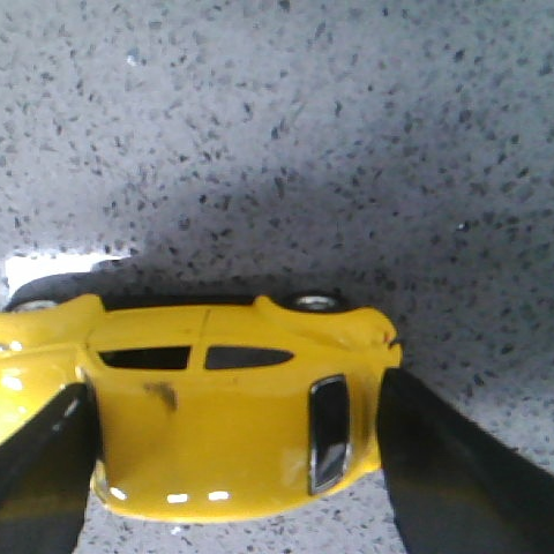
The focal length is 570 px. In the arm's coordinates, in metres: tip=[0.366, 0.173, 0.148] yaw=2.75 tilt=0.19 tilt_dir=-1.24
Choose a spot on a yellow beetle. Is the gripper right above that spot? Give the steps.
Yellow beetle: at (238, 403)
Where the gripper would land: (245, 419)
Offset right in the picture ≈ 0.000 m
Offset up in the picture ≈ 0.008 m
Picture right, in the arm's axes = (cos(yaw), sin(yaw)) = (cos(2.75), sin(2.75)) = (-0.924, 0.382)
Picture up, in the arm's axes = (-sin(yaw), cos(yaw)) = (-0.382, -0.924)
Move = offset right × picture right + offset up × picture up = 0.000 × (-0.924, 0.382) + 0.008 × (-0.382, -0.924) = (-0.003, -0.007) m
New position = tip + move = (0.366, 0.173) + (-0.003, -0.007) = (0.363, 0.166) m
Length of the move = √((-0.003)² + (-0.007)²) = 0.008 m
Lined up (within 0.02 m)? 0.008 < 0.02, so yes
